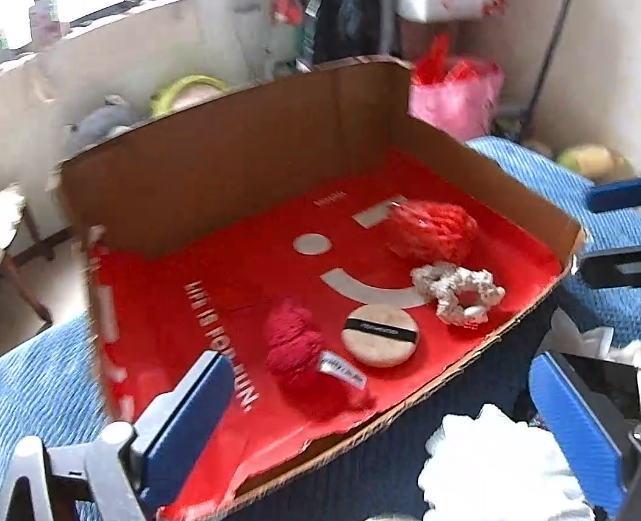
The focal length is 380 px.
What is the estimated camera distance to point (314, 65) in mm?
1004

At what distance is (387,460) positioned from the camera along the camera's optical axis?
0.727ft

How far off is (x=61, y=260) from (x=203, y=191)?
1.681 meters

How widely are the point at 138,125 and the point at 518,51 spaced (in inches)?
43.30

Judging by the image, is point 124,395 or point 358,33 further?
point 358,33

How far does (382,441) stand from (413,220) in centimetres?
18.1

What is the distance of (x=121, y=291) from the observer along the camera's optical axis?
11.86 inches

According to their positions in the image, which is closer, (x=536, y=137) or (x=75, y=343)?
(x=75, y=343)

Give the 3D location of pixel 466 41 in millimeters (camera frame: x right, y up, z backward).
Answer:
(465, 741, -1034)

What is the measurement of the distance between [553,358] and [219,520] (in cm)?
22.5

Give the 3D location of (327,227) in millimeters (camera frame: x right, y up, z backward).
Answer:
(7, 34, -386)

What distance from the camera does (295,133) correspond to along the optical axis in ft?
1.209

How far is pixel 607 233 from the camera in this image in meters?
0.340

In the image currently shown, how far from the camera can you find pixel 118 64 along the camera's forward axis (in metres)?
1.314

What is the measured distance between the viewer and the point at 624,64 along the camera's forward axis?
0.623m

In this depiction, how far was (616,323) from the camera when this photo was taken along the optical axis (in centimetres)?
26.2

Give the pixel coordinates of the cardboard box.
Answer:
[234,149]

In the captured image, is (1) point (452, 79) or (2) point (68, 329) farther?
(1) point (452, 79)
